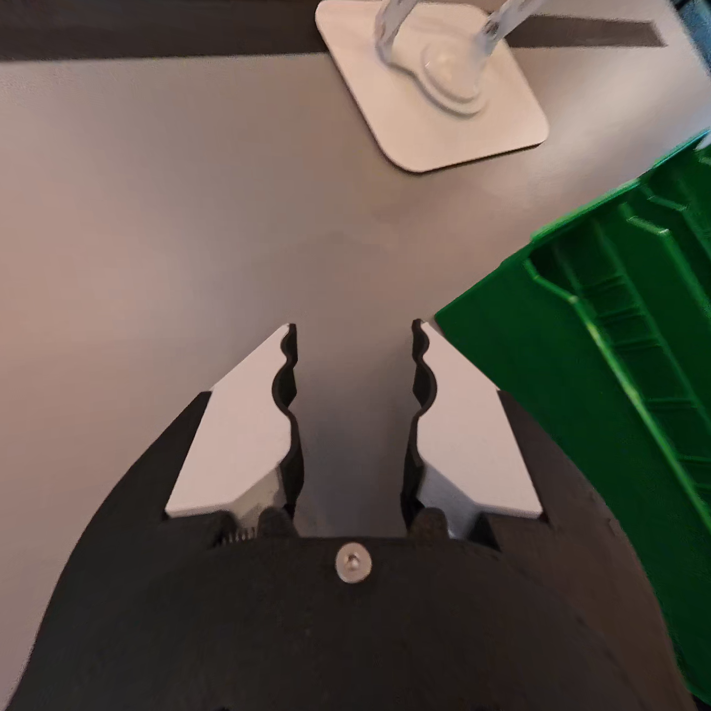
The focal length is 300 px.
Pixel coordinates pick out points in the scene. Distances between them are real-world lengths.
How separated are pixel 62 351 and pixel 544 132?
46.4 centimetres

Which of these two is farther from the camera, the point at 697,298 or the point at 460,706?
the point at 697,298

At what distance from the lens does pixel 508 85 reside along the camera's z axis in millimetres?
320

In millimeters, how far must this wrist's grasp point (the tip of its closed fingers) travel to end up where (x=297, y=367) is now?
58

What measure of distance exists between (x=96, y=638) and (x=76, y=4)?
32.9cm

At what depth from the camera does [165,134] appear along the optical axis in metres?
0.191

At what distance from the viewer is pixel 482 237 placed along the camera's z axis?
26.8 centimetres

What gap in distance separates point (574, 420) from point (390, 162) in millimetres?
234

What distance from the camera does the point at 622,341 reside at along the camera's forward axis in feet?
0.687

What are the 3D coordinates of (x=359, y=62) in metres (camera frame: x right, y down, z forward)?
(0.003, -0.248, 0.253)

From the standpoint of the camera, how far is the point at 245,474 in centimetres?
6.7

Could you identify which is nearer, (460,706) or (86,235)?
(460,706)

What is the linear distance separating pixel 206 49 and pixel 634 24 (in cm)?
68.1

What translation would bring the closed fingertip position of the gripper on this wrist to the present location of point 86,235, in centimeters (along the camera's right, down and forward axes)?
(-14.9, -5.1, 1.3)

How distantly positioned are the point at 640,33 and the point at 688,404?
65.5 centimetres

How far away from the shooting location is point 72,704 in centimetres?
3.7

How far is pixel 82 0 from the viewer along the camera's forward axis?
18.9 cm

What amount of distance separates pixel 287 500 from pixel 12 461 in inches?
6.03

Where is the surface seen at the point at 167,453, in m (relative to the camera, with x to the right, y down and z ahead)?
(-0.045, 0.024, 0.072)

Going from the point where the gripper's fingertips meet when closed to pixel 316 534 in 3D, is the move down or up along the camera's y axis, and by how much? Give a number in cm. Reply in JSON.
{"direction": "down", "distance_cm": 12.0}

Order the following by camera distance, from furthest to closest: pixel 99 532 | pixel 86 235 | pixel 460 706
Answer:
pixel 86 235 → pixel 99 532 → pixel 460 706

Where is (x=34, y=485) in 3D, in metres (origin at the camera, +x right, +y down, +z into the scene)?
(-0.148, 0.060, 0.138)

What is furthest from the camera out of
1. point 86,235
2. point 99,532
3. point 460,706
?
point 86,235

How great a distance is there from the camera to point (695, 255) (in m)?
0.191

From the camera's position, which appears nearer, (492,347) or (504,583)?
(504,583)

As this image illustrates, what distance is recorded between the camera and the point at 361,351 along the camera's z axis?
0.207 meters

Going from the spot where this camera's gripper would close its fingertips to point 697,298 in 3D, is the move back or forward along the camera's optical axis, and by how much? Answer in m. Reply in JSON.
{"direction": "forward", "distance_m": 0.020}
